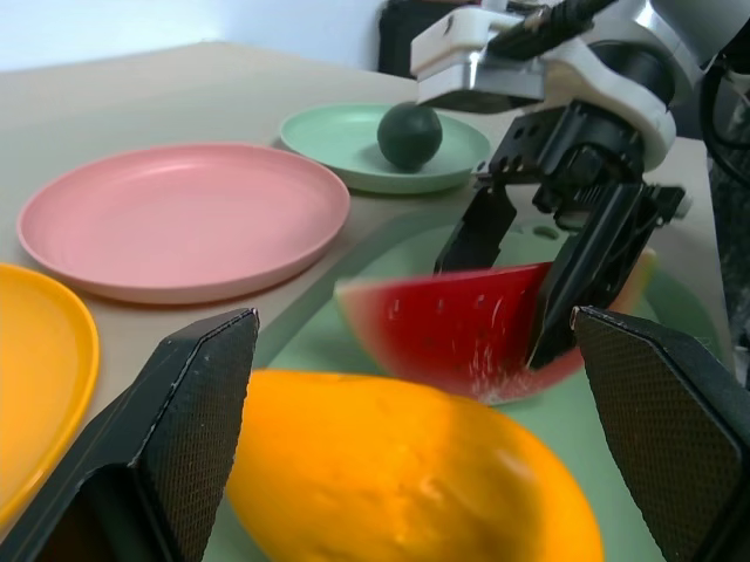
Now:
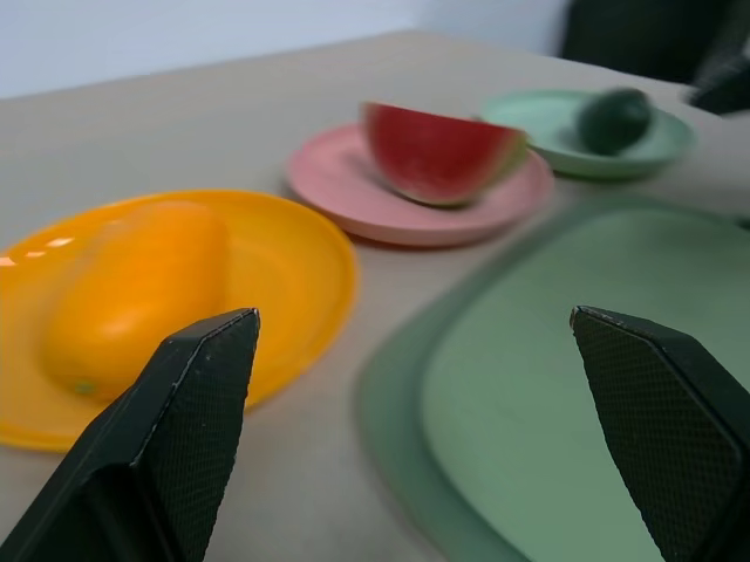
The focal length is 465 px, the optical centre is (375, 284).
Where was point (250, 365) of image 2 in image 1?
on the gripper
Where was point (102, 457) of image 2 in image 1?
on the gripper
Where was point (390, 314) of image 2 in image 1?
hidden
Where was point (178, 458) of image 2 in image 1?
on the gripper
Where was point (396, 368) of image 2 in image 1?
hidden
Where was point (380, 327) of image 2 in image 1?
hidden
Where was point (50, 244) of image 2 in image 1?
out of view
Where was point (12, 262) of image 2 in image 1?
out of view
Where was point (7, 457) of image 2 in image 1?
out of view
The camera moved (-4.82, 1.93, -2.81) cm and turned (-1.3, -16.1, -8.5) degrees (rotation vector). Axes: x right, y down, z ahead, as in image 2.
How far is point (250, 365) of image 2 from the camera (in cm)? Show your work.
In image 1: it moves with the camera, so can't triangulate
Depth by eye ≈ 9.7 cm
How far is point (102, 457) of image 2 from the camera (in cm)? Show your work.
In image 1: it moves with the camera, so can't triangulate
Depth by eye ≈ 5.7 cm
